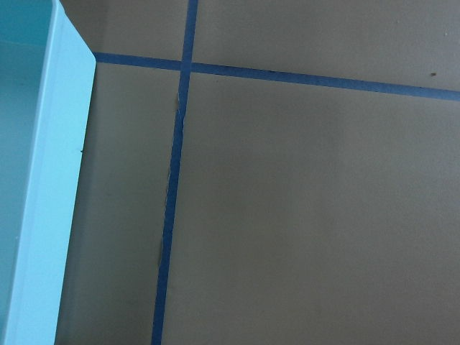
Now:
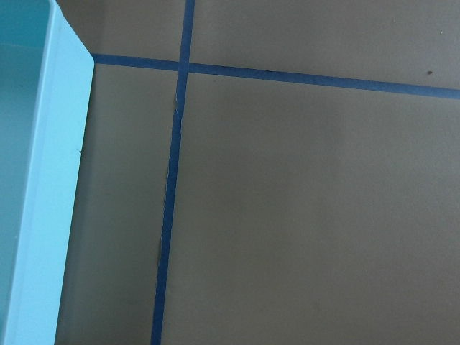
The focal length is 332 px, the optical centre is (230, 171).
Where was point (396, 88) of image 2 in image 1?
[399, 90]
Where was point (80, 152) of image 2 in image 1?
[81, 151]
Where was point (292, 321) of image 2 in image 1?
[294, 323]
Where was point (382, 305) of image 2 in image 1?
[384, 308]
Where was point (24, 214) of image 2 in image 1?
[25, 215]
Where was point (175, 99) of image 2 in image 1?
[177, 99]
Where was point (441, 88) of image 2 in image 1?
[445, 89]
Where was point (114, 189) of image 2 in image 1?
[115, 189]
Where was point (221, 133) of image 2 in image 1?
[224, 133]
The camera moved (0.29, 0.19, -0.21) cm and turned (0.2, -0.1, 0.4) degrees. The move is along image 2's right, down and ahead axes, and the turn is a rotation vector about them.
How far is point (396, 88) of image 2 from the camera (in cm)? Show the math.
Match in image 1: (399, 90)
Lens distortion: small
With the camera's turn undone = (399, 90) rotated by (-0.2, 0.1, -0.4) degrees = (399, 90)
Disparity in x = 399 − 396 = 3 px, too small to triangulate
Depth ≈ 35.3 cm
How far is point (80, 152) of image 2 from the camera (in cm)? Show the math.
Match in image 1: (81, 151)
Lens distortion: small
With the camera's turn undone = (81, 151) rotated by (-0.2, 0.1, -0.4) degrees = (82, 153)
Disparity in x = 82 − 80 = 2 px, too small to triangulate
Depth ≈ 33.6 cm
